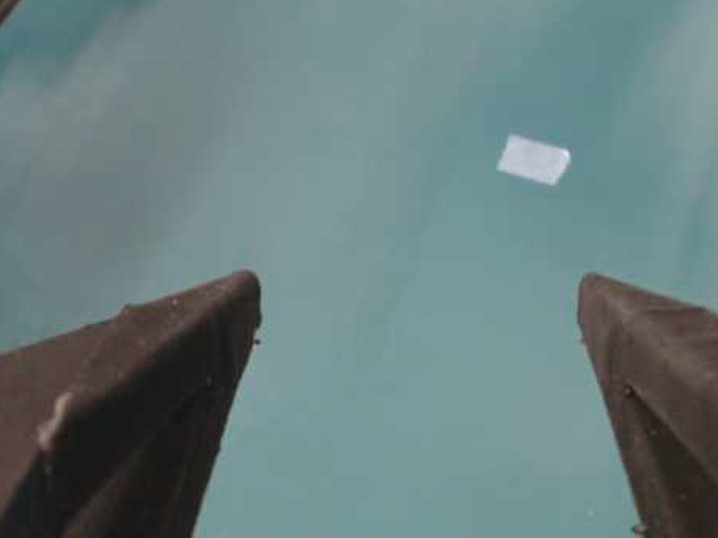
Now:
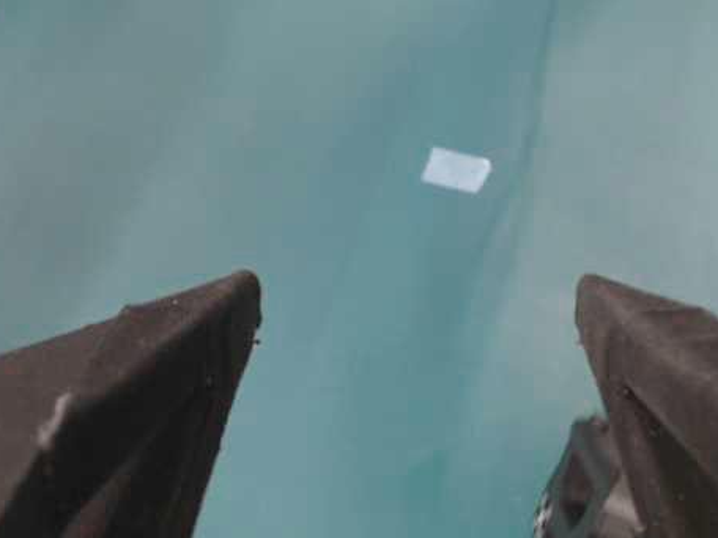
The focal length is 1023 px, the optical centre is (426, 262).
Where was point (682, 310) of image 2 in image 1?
on the gripper
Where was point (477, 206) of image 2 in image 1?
[552, 199]
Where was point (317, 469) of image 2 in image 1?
[375, 470]
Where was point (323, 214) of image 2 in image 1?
[391, 200]
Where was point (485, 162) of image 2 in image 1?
[564, 153]
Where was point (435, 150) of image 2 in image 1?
[511, 137]
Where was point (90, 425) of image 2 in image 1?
on the gripper
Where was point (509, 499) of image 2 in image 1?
[575, 513]
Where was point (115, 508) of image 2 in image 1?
on the gripper
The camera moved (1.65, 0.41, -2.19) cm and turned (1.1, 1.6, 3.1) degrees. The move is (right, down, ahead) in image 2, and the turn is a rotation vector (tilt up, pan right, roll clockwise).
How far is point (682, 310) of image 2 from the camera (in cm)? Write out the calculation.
Same point in image 1: it moves with the camera, so can't triangulate
Depth by eye ≈ 12.7 cm
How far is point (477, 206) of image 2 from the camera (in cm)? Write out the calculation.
Same point in image 1: (552, 199)
Lens distortion: small
With the camera's turn undone = (552, 199) rotated by (-1.1, -1.6, -3.1) degrees = (520, 213)
Parallax in x = 520 - 477 = 43 px
Pixels from centre = 520 - 426 = 94 px
Depth = (focal length × move right - pixels from centre × move ahead) / parallax = (1023 × 1.65 - 94 × (-2.19)) / 43 = (1687.95 - (-205.86)) / 43 = 1893.81 / 43 = 44.0 cm
